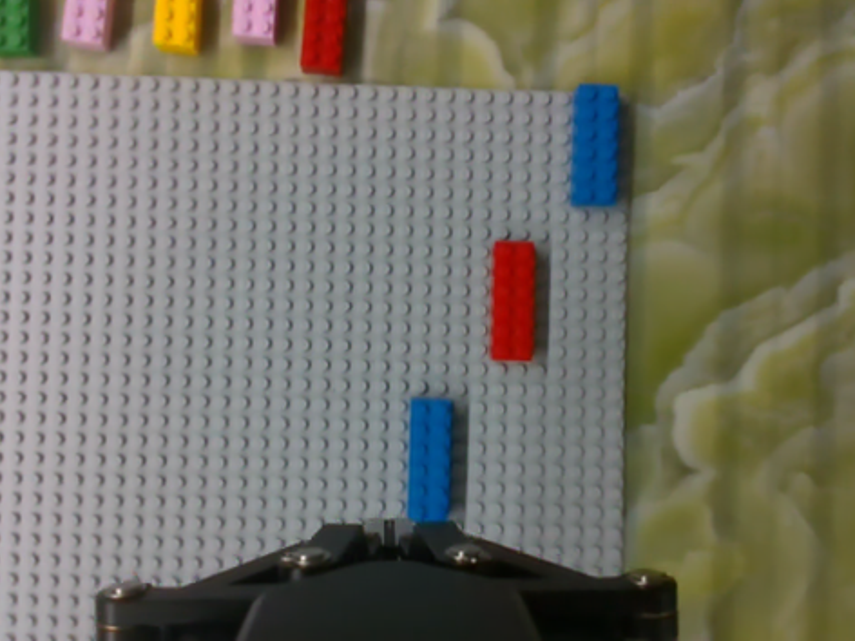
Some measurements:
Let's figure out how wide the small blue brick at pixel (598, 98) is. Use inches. 0.7 in.
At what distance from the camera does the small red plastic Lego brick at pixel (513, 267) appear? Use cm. 32.3 cm.
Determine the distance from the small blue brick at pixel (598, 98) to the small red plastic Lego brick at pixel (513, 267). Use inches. 3.0 in.
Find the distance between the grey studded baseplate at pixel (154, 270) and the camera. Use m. 0.328 m.
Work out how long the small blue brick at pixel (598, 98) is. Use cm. 4.7 cm.
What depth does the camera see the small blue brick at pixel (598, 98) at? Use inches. 12.8 in.
